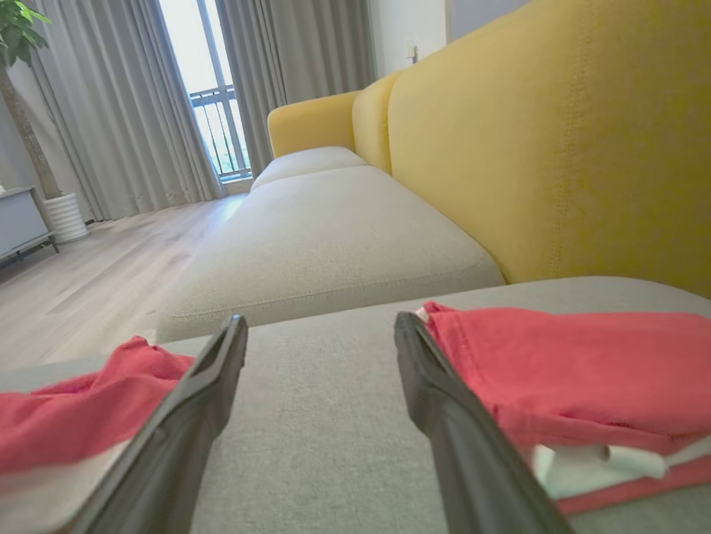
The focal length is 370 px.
Estimate depth: the wooden floor located at x=63, y=282. Reply in plain English. In camera coordinates, the wooden floor located at x=63, y=282 has a depth of 1.83 meters.
Which sits in front relative to the camera, the spot at x=406, y=40 or the spot at x=161, y=130? Reply in plain English. Looking at the spot at x=406, y=40 and the spot at x=161, y=130, the camera sits closer to the spot at x=406, y=40.
Say how far the spot at x=263, y=52 is from the wooden floor located at x=63, y=282. Reply in plain English. Between the spot at x=263, y=52 and the wooden floor located at x=63, y=282, the distance is 2.52 meters.
distance the spot at x=406, y=40 and the spot at x=686, y=48
Reply in plain English. The actual distance between the spot at x=406, y=40 and the spot at x=686, y=48 is close to 2.06 meters.
